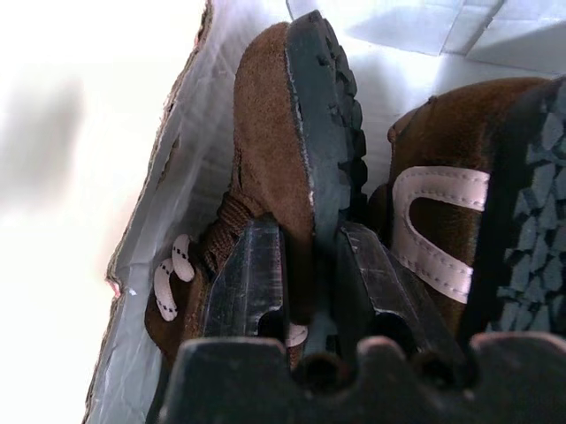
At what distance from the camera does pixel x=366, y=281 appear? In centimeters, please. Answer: About 6.9 centimeters from the camera.
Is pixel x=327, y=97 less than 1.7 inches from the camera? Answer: No.
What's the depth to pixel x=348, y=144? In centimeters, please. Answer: Estimated at 9.4 centimeters.
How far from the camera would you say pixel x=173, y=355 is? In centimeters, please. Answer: Looks like 11.4 centimeters.
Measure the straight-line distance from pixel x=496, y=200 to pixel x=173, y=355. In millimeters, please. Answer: Best guess: 105 millimeters.
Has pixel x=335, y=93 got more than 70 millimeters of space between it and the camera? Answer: Yes.
